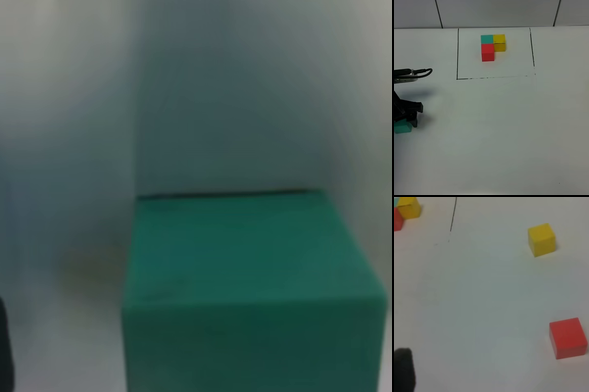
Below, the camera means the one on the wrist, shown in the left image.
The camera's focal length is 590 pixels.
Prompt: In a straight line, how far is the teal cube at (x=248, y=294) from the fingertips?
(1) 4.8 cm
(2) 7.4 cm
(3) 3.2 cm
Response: 3

